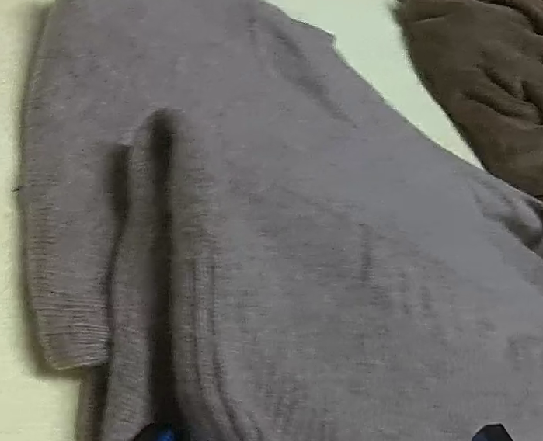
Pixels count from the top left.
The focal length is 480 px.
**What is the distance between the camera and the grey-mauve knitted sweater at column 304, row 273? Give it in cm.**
15.9 centimetres from the camera.

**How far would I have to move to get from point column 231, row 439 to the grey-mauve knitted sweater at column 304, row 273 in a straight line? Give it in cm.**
~6.9 centimetres

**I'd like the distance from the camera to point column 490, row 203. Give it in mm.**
Maybe 303 millimetres.

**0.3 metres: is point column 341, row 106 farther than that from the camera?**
No

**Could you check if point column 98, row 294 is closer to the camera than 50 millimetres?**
No

